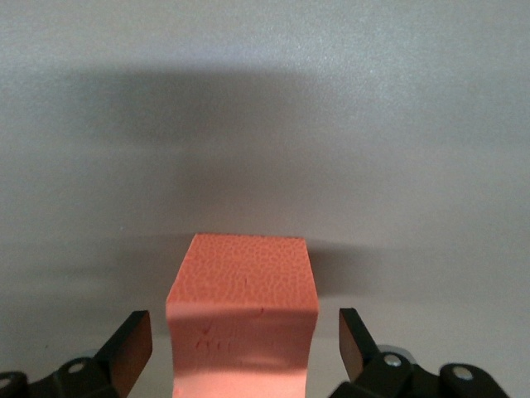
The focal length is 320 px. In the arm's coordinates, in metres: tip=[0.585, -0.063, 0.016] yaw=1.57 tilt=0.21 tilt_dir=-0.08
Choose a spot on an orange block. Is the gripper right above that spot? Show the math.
Orange block: pixel (242, 304)
Spot straight below the gripper: (246, 317)
Offset right in the image ≈ 0.001 m
Offset up in the image ≈ 0.031 m
Image right, in the arm's axes = (cos(yaw), sin(yaw)) = (cos(1.57), sin(1.57)) = (0.001, 1.000)
Image up, in the arm's axes = (-sin(yaw), cos(yaw)) = (-1.000, 0.001)
Move = offset right * image right + offset up * image up = 0.001 * (0.001, 1.000) + 0.031 * (-1.000, 0.001) = (-0.031, 0.001) m
Goal = tip + move = (0.585, -0.063) + (-0.031, 0.001) = (0.554, -0.062) m
Distance to move = sqrt((-0.031)^2 + 0.001^2) = 0.031 m
Lined up (within 0.02 m)? 0.031 >= 0.02, so no
